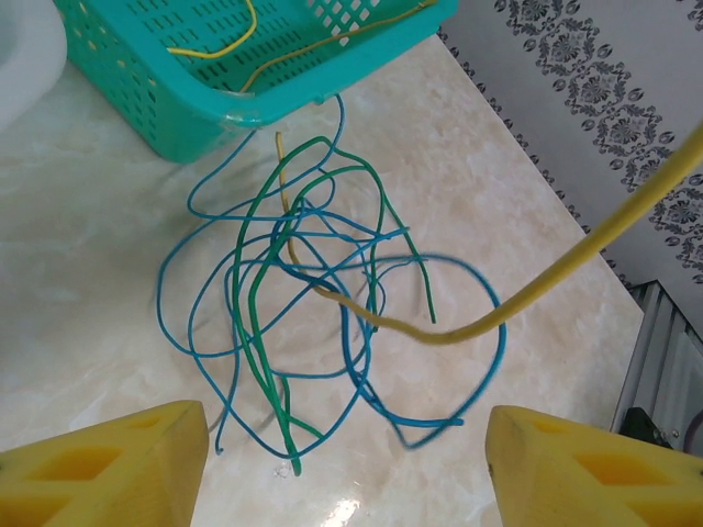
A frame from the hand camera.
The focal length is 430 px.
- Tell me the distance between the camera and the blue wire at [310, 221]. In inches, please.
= 12.1
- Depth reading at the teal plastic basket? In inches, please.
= 6.6
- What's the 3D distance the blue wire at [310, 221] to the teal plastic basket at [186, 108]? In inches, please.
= 5.8
